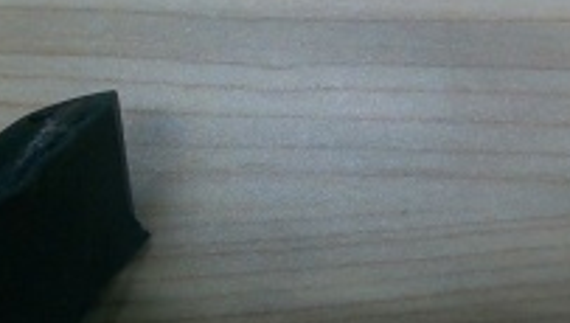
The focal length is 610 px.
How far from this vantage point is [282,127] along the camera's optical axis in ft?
0.349

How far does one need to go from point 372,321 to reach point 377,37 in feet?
0.162

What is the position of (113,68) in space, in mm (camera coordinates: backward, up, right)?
(-115, 17, -31)

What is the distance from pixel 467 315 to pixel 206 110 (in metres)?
0.055

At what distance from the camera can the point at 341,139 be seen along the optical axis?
0.104 meters

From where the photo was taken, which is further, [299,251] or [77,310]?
[299,251]

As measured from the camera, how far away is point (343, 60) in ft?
0.358

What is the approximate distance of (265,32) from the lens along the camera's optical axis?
4.46 inches

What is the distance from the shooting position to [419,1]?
0.364ft

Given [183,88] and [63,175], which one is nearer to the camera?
[63,175]

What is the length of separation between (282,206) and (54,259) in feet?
0.125

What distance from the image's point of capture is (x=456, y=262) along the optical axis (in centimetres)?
9.5

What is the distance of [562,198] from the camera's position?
0.314 feet

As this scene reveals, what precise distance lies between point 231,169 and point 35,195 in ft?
0.131

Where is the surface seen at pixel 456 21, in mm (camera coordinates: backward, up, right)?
(-109, 26, 32)

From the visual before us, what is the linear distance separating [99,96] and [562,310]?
74mm

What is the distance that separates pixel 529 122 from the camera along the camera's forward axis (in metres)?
0.101

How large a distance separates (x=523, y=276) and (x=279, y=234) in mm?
39

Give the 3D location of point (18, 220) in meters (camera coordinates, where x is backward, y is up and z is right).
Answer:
(-0.067, -0.006, -0.027)

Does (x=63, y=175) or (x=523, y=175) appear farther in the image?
(x=523, y=175)

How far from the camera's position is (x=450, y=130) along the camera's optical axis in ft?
0.335
